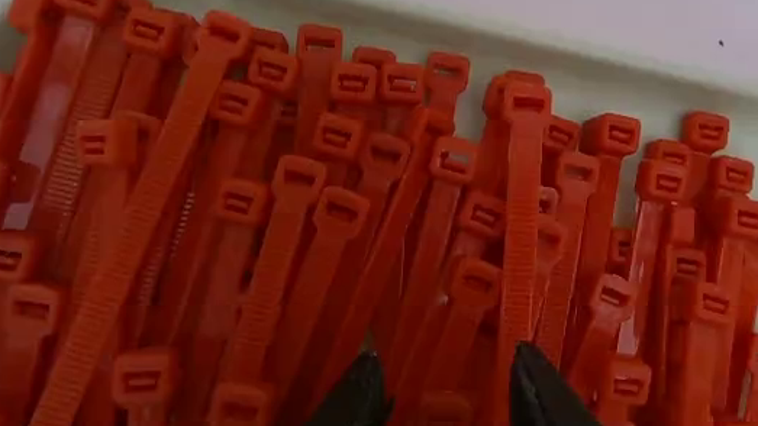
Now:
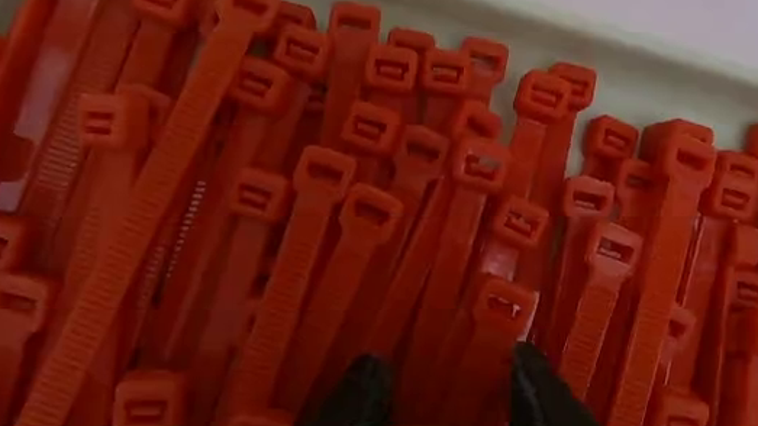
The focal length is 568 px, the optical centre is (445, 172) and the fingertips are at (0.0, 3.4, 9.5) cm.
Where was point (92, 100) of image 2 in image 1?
[88, 126]
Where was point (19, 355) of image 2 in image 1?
[35, 357]
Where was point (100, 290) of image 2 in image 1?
[103, 295]
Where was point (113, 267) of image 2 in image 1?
[114, 273]
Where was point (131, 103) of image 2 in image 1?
[121, 127]
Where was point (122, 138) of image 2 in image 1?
[114, 158]
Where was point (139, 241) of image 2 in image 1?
[136, 249]
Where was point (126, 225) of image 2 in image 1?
[124, 235]
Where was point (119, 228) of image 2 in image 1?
[118, 238]
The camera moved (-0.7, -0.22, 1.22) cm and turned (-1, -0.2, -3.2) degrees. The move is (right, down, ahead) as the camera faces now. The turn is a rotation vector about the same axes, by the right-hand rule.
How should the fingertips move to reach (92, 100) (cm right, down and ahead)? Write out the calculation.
Match in image 1: (88, 126)
Lens distortion: small
Corrected for the turn = (88, 126) rotated by (1, 0.2, 3.2) degrees = (93, 96)
Parallax in y = 96 − 100 = -4 px, too small to triangulate
Depth by eye ≈ 8.5 cm
Right of the camera = (x − centre x) × depth ÷ focal length = (92 − 445) × 8.5 ÷ 568 = -5.3 cm
Down from the camera = (y − centre y) × depth ÷ focal length = (100 − 172) × 8.5 ÷ 568 = -1.1 cm
Offset = (right, down, depth) − fingertips = (-5.3, -1.1, 8.5) − (0.0, 3.4, 9.5) = (-5.3, -4.5, -1.0) cm
Would closing now pinch that exact spot? no
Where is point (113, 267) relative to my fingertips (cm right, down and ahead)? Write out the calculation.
Match in image 1: (114, 273)
Lens distortion: small
Corrected for the turn = (114, 273) rotated by (1, 0.2, 3.2) degrees = (113, 244)
Parallax in y = 244 − 267 = -23 px
Pixels from centre = 244 − 172 = 72 px
Depth = (focal length × move down − pixels from centre × move ahead) ÷ parallax = (568 × (-0.22) − 72 × 1.22) ÷ (-23) = (-124.96 − 87.84) ÷ (-23) = -212.8 ÷ (-23) = 9.3 cm
Right of the camera = (x − centre x) × depth ÷ focal length = (113 − 445) × 9.3 ÷ 568 = -5.4 cm
Down from the camera = (y − centre y) × depth ÷ focal length = (267 − 172) × 9.3 ÷ 568 = 1.6 cm
Offset = (right, down, depth) − fingertips = (-5.4, 1.6, 9.3) − (0.0, 3.4, 9.5) = (-5.4, -1.8, -0.2) cm
Would closing now pinch that exact spot? no
